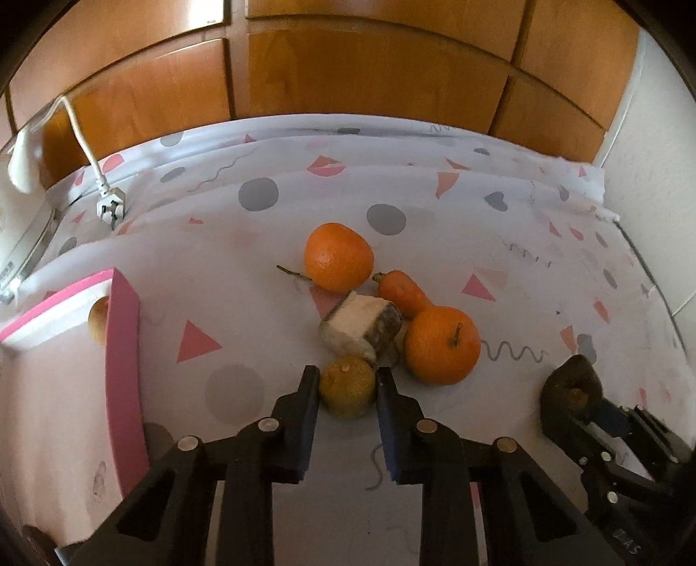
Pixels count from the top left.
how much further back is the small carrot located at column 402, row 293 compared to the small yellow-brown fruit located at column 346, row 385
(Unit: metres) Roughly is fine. about 0.04 m
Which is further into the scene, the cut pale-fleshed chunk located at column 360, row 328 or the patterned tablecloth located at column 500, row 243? the patterned tablecloth
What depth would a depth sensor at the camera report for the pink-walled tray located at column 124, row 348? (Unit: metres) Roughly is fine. about 0.10 m
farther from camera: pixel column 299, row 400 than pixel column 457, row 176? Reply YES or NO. NO
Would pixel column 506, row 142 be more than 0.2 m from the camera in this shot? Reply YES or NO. YES
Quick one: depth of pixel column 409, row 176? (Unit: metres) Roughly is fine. about 0.20 m
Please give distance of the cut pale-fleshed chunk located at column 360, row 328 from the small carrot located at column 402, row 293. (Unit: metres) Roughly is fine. about 0.04 m
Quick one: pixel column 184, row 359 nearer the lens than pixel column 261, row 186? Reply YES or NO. YES
